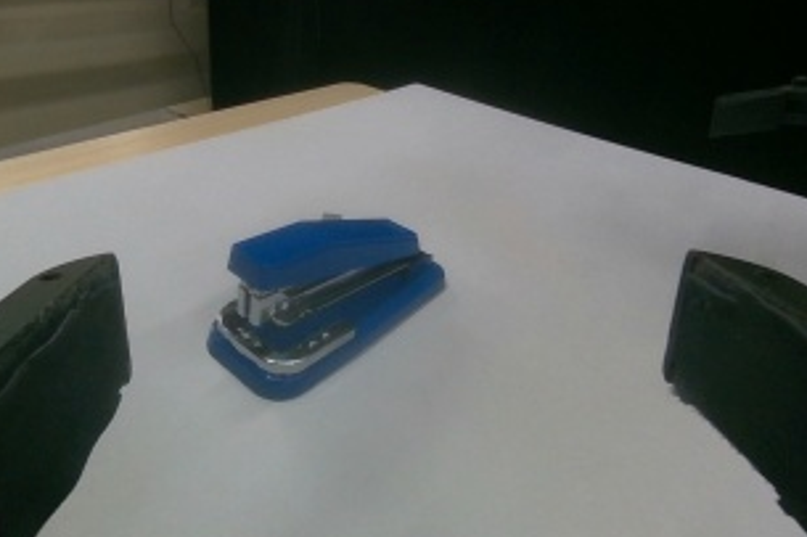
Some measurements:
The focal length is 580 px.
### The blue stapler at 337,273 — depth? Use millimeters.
Roughly 266 millimeters

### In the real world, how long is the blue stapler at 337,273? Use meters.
Roughly 0.113 meters

